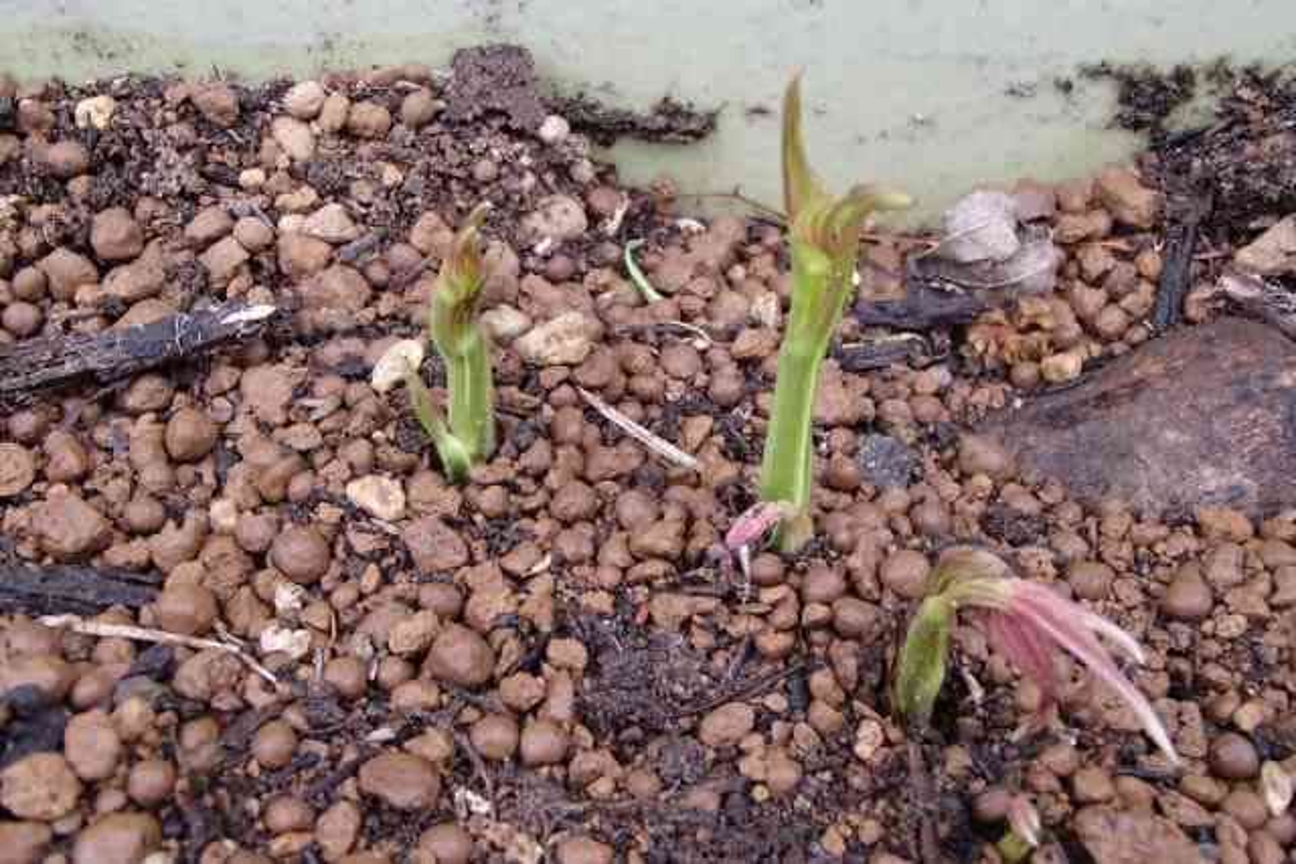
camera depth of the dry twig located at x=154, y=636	38.0 centimeters
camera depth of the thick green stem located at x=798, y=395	36.8 centimeters
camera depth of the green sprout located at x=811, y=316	35.4 centimeters
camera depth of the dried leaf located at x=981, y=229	45.8 centimeters
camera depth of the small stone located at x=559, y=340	43.2 centimeters
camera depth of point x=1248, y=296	45.0 centimeters
